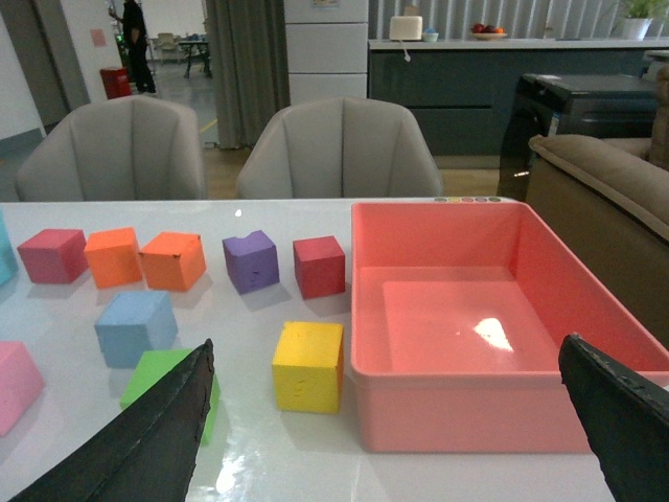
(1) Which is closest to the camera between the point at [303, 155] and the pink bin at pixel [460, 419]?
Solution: That would be the pink bin at pixel [460, 419].
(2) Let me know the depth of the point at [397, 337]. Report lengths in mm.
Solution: I'd say 495 mm.
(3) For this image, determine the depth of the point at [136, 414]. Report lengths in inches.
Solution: Estimated at 2.9 in.
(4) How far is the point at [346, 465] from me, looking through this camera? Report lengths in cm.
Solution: It's roughly 35.9 cm from the lens.
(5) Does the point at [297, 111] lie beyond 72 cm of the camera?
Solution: yes
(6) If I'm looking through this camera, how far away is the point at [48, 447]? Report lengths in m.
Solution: The camera is 0.379 m from the point at [48, 447].
